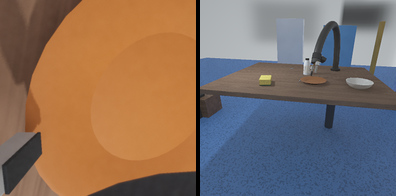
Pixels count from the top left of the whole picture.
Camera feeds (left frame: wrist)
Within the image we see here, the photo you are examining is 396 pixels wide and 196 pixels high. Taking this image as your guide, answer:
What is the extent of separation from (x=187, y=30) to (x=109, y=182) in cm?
12.0

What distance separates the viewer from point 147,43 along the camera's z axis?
0.14m

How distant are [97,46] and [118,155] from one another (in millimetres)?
88

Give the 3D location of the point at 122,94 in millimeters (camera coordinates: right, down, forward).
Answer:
(16, -2, 147)

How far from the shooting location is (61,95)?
0.12 meters

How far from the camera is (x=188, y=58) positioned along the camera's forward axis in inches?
5.91

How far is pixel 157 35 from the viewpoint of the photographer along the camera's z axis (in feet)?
0.45

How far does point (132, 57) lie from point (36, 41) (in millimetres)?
55

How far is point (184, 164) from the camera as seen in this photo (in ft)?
0.61

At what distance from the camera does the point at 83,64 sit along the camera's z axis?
0.12 metres

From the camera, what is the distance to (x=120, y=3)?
0.11 m

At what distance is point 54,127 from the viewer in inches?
5.11

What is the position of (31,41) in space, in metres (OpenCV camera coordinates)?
(-0.034, -0.029, 0.121)
